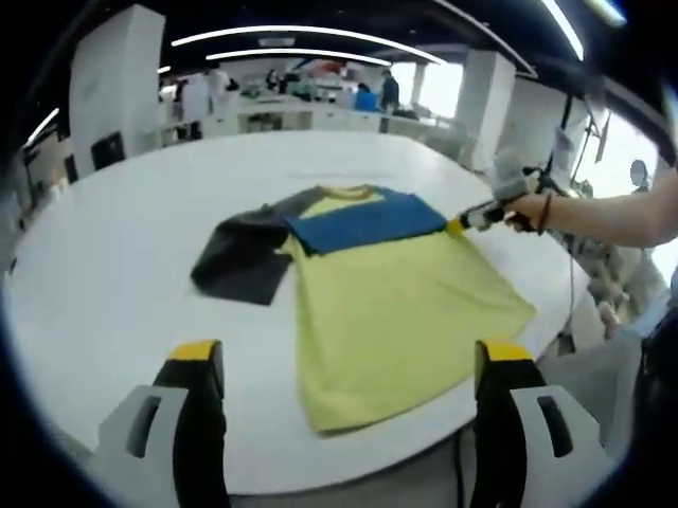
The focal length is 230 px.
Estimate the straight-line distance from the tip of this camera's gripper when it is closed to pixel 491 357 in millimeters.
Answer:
82

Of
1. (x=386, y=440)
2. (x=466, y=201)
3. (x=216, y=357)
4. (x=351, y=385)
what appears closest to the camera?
(x=216, y=357)

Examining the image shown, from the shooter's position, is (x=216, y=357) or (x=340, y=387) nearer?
(x=216, y=357)

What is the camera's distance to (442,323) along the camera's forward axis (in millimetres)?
248

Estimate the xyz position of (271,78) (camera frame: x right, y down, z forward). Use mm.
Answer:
(-1951, -4400, 4272)

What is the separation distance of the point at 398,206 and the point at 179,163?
2.391 ft

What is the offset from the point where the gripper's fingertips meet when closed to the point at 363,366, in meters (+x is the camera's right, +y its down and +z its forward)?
(0.018, 0.064, 0.076)

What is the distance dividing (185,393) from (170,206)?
0.481 metres

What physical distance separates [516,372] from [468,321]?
0.697 ft

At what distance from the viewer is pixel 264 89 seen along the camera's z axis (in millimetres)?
4353

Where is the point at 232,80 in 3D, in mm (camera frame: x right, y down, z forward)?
(-2967, -4366, 3970)

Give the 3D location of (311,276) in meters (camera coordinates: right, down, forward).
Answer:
(-0.046, 0.033, 0.284)

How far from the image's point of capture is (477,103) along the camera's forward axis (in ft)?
10.208

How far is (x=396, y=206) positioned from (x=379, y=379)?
34.1 centimetres

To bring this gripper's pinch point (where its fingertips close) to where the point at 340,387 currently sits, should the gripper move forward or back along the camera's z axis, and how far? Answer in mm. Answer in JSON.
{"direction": "forward", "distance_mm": 56}

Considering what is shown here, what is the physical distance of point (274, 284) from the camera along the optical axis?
0.267 metres

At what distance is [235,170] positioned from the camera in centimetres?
52.6

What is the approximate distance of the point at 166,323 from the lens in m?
0.191

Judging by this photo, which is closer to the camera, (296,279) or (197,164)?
(296,279)

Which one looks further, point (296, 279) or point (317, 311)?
point (296, 279)

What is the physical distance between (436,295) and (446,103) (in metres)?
5.532

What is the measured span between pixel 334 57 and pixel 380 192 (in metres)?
6.403

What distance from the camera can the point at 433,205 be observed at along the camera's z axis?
1.621 feet

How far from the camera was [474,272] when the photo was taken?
1.079 ft

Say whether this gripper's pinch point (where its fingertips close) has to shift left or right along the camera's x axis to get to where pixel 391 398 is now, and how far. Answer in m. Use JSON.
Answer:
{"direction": "right", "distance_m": 0.043}

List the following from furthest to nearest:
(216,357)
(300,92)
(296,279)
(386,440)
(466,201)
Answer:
1. (300,92)
2. (466,201)
3. (296,279)
4. (386,440)
5. (216,357)

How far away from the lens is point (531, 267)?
36.5 centimetres
